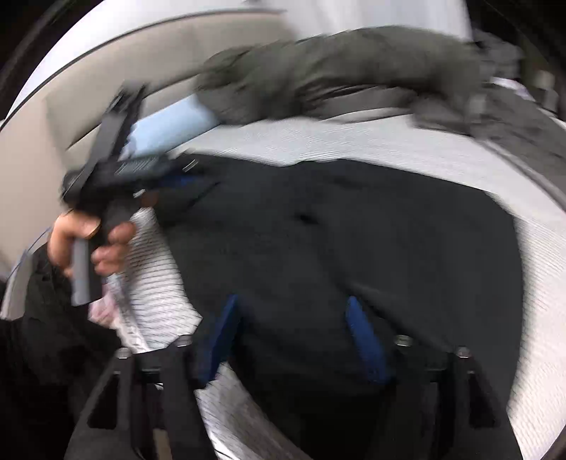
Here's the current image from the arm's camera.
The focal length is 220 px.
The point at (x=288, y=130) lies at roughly 525 millimeters from the camera.
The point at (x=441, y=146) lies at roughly 365 millimeters from the camera.
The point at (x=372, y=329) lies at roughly 86 millimeters from the camera.
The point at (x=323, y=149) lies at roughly 403 millimeters from the camera.
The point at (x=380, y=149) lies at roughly 379 millimeters from the camera.
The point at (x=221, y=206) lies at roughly 253 millimeters from the camera.
